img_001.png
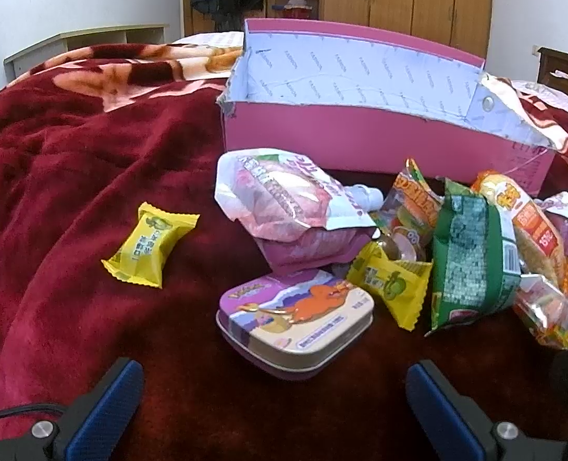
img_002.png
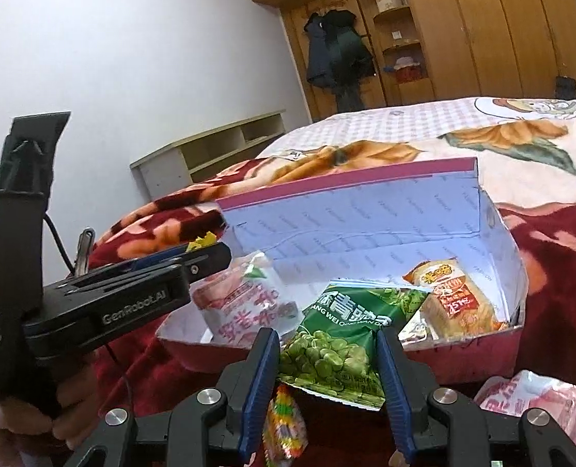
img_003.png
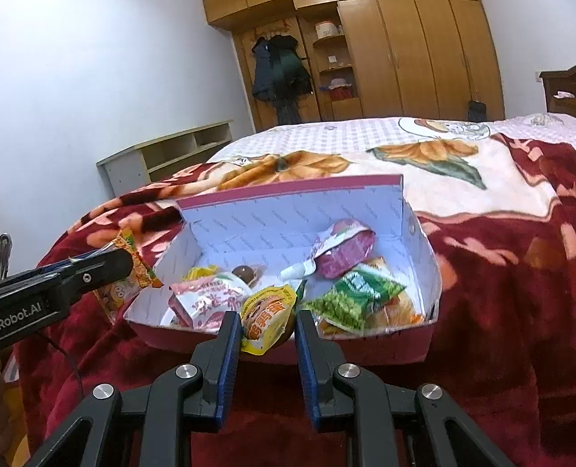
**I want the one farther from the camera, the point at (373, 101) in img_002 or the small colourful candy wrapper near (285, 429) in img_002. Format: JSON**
{"value": "point at (373, 101) in img_002"}

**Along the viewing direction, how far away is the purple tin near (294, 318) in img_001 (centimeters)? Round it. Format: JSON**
{"value_cm": 11}

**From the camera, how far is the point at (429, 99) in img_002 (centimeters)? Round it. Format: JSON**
{"value_cm": 250}

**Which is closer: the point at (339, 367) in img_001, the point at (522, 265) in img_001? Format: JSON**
{"value": "point at (339, 367) in img_001"}

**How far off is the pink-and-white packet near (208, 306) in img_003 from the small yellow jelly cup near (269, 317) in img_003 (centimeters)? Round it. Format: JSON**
{"value_cm": 13}

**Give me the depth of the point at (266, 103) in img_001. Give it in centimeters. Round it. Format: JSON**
{"value_cm": 18}

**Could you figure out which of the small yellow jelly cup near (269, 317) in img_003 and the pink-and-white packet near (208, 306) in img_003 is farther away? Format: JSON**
{"value": "pink-and-white packet"}

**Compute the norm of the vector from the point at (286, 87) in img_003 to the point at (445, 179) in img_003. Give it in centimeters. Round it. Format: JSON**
{"value_cm": 291}

